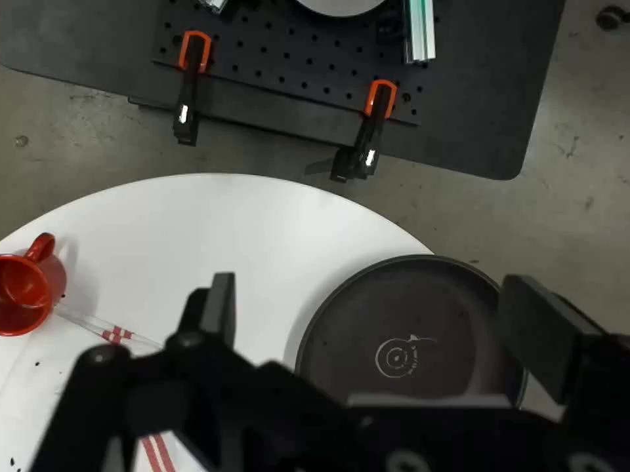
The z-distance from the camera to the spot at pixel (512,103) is 61 cm.
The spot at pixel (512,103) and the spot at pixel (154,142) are 94 cm apart.
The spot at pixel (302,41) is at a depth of 53 cm.
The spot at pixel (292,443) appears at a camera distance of 8 cm.
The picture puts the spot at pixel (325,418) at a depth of 9 cm.
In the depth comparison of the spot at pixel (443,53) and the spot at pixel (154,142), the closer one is the spot at pixel (443,53).
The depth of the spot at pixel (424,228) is 142 cm.
